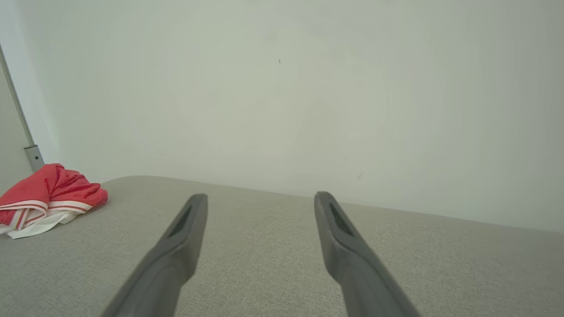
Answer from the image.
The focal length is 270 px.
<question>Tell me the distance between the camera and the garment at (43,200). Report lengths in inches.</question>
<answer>16.3</answer>
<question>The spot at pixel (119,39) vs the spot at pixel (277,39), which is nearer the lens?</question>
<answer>spot at pixel (277,39)</answer>
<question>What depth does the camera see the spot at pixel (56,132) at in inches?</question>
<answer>39.8</answer>
